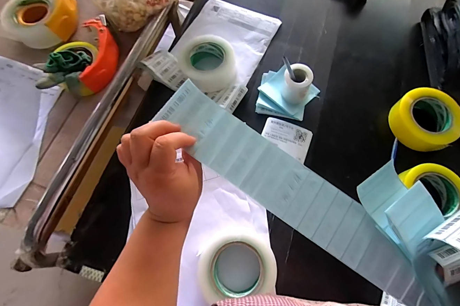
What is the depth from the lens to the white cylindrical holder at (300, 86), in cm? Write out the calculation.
Edge pixels: (297, 63), (297, 104)
Real size across the line of sight: about 8.9 cm
Apparent size = 104 - 63 = 41 px
Focal length: about 250 px
Depth = focal length * real size / apparent size = 250 * 8.9 / 41 = 54.3 cm
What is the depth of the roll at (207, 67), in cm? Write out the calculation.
Edge pixels: (177, 62), (236, 62)
Real size across the line of sight: about 13.4 cm
Apparent size = 236 - 177 = 59 px
Depth = focal length * real size / apparent size = 250 * 13.4 / 59 = 56.8 cm
